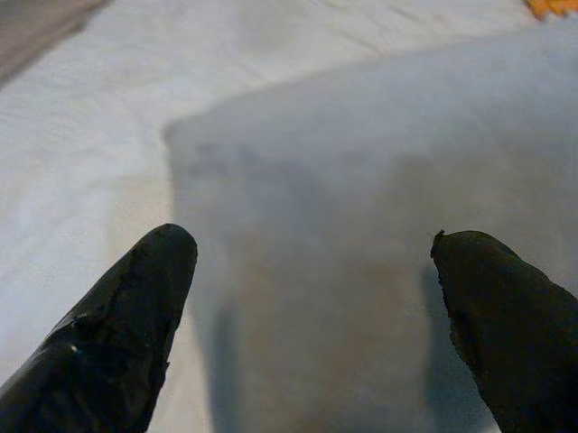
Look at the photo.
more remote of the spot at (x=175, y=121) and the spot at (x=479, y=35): the spot at (x=479, y=35)
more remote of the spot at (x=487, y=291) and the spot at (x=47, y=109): the spot at (x=47, y=109)
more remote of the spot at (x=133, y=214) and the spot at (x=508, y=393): the spot at (x=133, y=214)
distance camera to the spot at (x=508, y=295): 7.2cm
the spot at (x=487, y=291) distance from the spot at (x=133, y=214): 29.3cm
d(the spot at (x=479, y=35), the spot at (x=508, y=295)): 55.7cm
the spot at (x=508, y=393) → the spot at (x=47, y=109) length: 50.3cm
